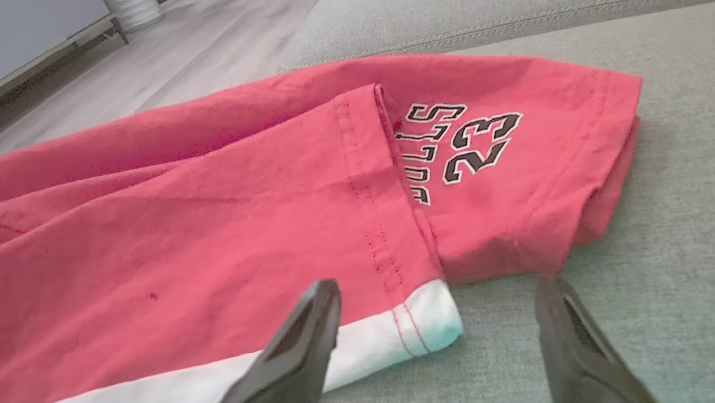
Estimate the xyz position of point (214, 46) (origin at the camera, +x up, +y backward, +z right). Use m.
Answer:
(0.665, -2.305, -0.609)

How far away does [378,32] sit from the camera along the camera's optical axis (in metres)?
0.551

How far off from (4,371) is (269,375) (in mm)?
142

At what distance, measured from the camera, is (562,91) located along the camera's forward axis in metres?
0.194

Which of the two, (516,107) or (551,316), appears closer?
(551,316)

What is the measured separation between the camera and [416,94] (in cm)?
23.0

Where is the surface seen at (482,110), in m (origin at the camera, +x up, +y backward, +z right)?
(0.039, -0.208, 0.053)

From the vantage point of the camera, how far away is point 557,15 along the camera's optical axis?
18.80 inches

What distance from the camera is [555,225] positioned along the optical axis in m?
0.137

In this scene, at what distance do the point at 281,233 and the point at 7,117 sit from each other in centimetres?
268.7

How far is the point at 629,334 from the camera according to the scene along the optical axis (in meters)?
0.122

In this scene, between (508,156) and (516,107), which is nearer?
(508,156)

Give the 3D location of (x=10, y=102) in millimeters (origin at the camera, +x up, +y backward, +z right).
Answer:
(461, -2604, -1641)

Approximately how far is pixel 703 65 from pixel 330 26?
1.457ft

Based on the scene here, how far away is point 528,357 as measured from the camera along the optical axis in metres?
0.127

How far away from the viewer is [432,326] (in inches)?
5.26

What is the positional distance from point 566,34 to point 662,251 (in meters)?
0.219

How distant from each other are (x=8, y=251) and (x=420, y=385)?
0.531ft

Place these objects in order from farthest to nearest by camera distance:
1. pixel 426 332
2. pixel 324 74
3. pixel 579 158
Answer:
pixel 324 74 → pixel 579 158 → pixel 426 332

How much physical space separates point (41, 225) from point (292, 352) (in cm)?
15.9

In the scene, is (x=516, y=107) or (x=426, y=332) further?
(x=516, y=107)

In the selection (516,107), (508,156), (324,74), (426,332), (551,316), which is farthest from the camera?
(324,74)

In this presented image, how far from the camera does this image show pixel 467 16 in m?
0.514
